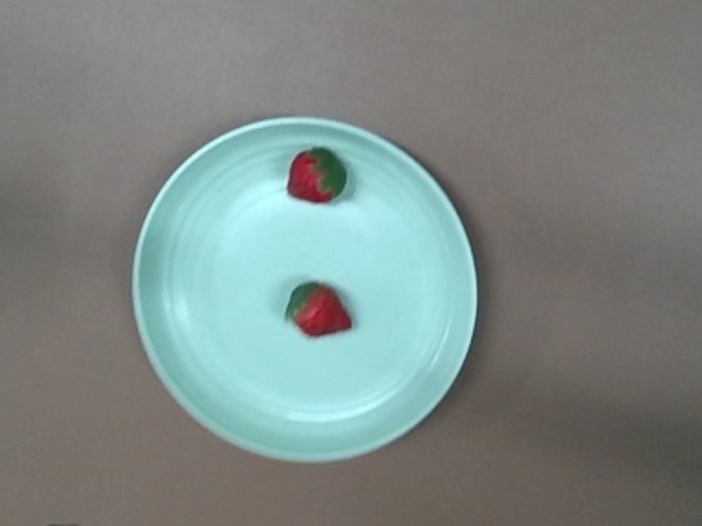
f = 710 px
Q1. Test: the strawberry located at (318, 178) width greater than 5.9 centimetres? Return a boolean.
A1. false

Q2. Hey, how wide's the plate located at (228, 242)? [cm] Digits only.
A2. 19.8

Q3. How far does the strawberry located at (318, 178) lie from the point of view of this shot? [cm] Digits only.
A3. 38.0

